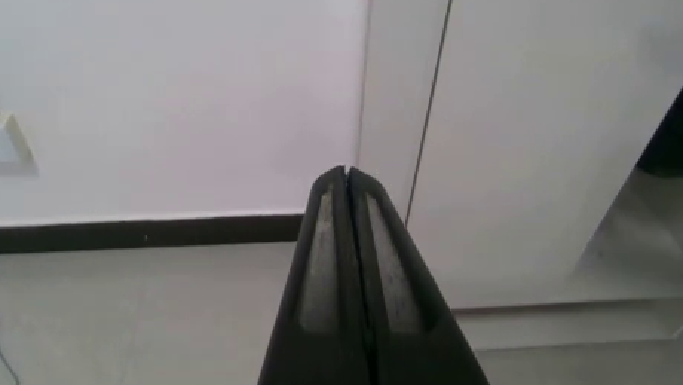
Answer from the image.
[request] At what distance from the camera does pixel (25, 198) appear? Answer in cm. Don't use digits.
[reply] Sixty-nine centimetres.
[request] Compared with pixel (662, 363), is pixel (475, 168) closer to the camera?
[reply] Yes.
[request] Is pixel (72, 26) further away from the camera than pixel (348, 113)?
[reply] No.
[request] Looking at this photo, what's the depth of pixel (115, 91)? Answer in cm. Don't use digits.
[reply] Sixty-one centimetres.
[request] Pixel (25, 198) and pixel (115, 91): distance? Answer in cm. Don't use digits.
[reply] Twenty-four centimetres.
[request] How much distance separates the camera from pixel (155, 229)? Answer in cm. Don't use digits.
[reply] Seventy-five centimetres.
